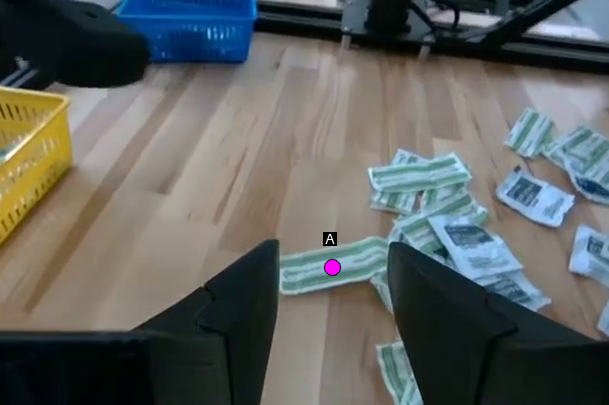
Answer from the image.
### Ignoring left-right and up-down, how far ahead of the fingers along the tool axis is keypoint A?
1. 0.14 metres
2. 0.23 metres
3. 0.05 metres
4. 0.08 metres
1

